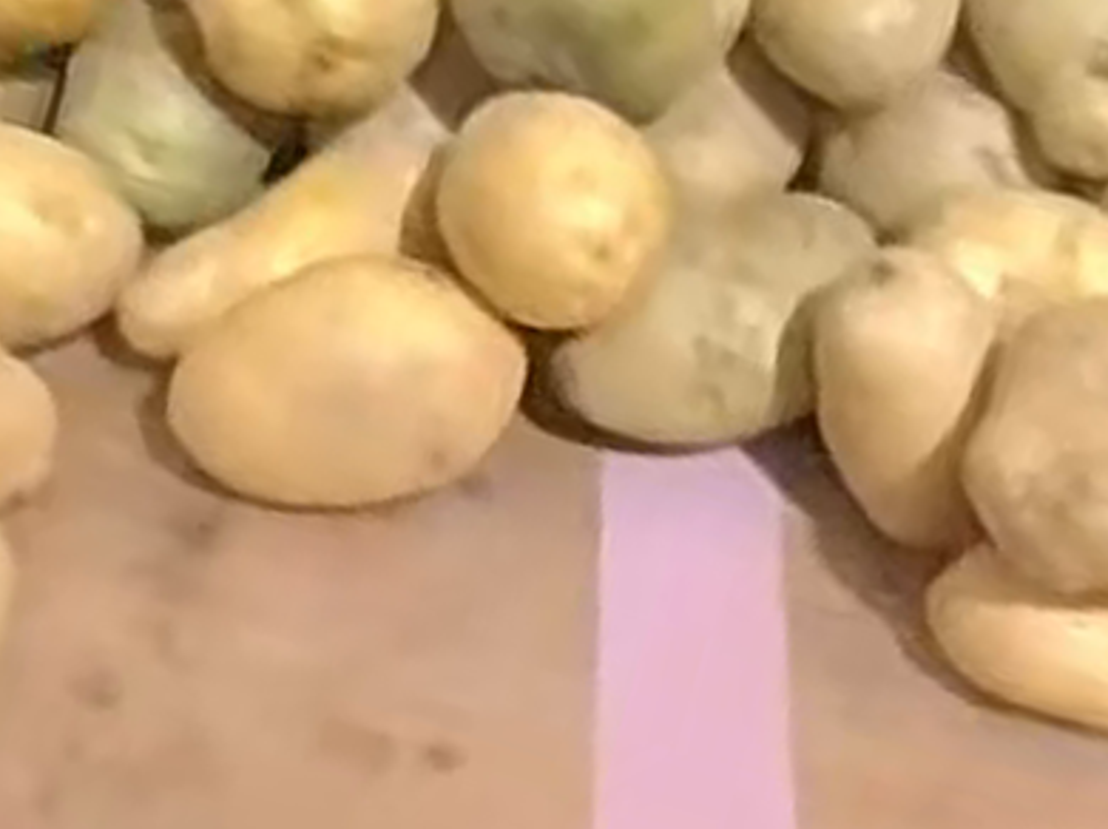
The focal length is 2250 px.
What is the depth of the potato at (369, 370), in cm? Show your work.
Opposite edges: (167, 384), (526, 384)
Actual size ≈ 9.1 cm
Size in pixels = 526 - 167 = 359 px
Depth = focal length * actual size / size in pixels = 2250 * 9.1 / 359 = 57.0 cm
